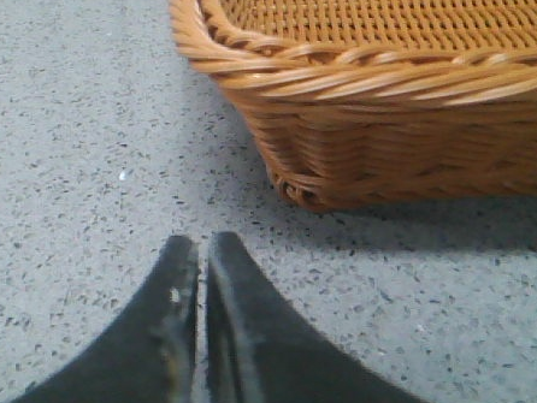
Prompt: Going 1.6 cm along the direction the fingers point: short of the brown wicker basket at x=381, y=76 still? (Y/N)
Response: Y

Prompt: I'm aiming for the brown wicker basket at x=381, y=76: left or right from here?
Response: Right

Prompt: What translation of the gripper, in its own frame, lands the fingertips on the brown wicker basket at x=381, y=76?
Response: 4.2 cm right, then 3.7 cm up, then 3.4 cm forward

